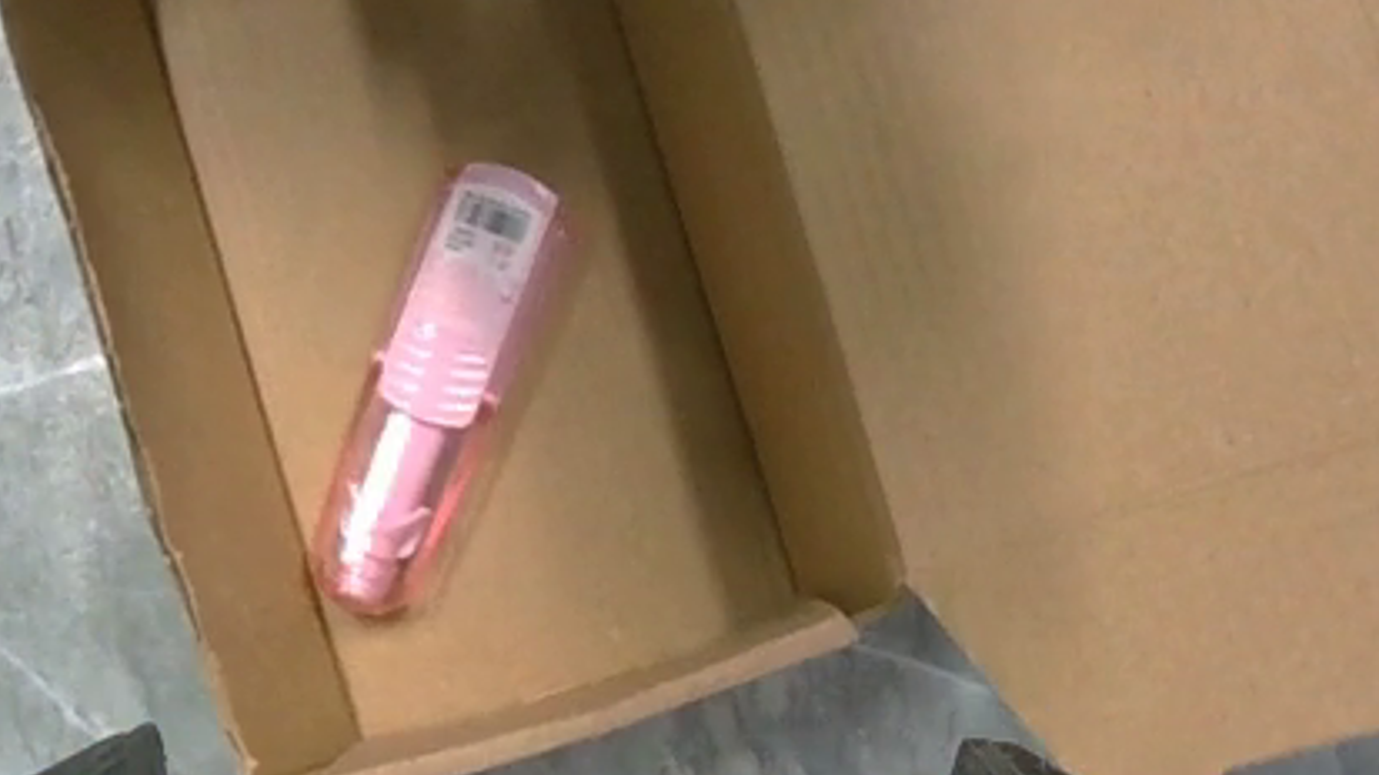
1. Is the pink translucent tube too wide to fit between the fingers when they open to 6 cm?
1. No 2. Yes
1
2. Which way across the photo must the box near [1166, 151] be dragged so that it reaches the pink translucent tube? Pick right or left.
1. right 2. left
2
